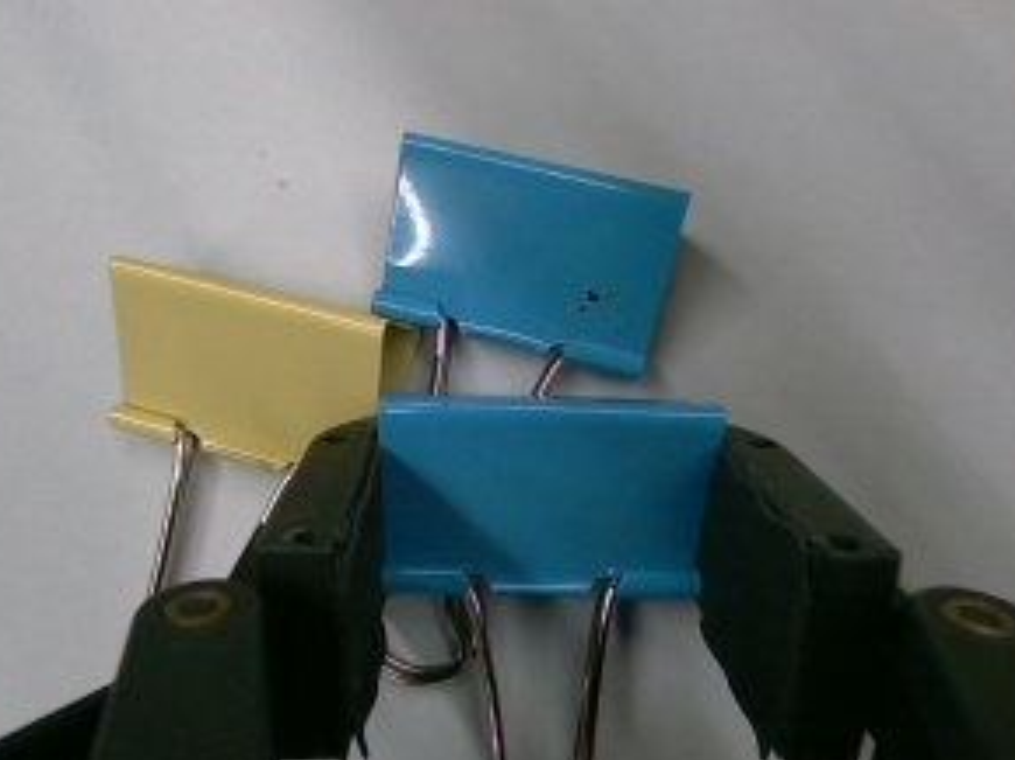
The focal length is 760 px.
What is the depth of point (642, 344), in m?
0.110
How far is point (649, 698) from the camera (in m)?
0.105
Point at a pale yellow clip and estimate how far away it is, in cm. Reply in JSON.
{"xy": [257, 365], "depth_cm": 10.6}
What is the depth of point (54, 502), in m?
0.121
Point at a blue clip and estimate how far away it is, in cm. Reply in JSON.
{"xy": [533, 243], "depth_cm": 10.7}
